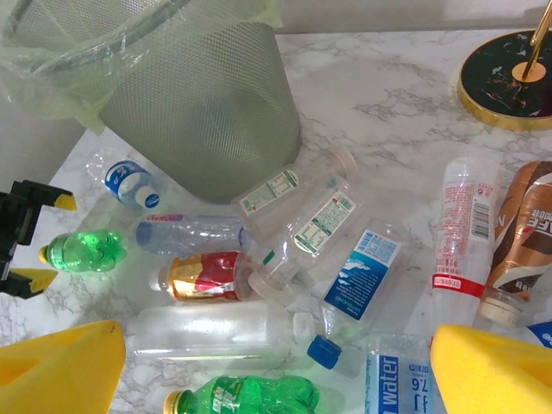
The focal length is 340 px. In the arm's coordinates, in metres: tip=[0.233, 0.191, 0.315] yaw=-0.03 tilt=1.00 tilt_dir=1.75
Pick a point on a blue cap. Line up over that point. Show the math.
Blue cap: pixel (323, 349)
Where the gripper would land: (366, 390)
Offset right in the picture: about -0.039 m
Offset up in the picture: about 0.037 m
Picture right, in the arm's axes = (cos(yaw), sin(yaw)) = (cos(-0.03), sin(-0.03)) = (1.000, -0.030)
Picture up, in the arm's axes = (-sin(yaw), cos(yaw)) = (0.030, 1.000)
Move = offset right * picture right + offset up * picture up = -0.039 * (1.000, -0.030) + 0.037 * (0.030, 1.000) = (-0.038, 0.038) m
Target = tip + move = (0.233, 0.191) + (-0.038, 0.038) = (0.195, 0.229) m
Length of the move = sqrt((-0.038)^2 + 0.038^2) = 0.054 m
Already lined up (within 0.02 m)? 0.054 >= 0.02, so no
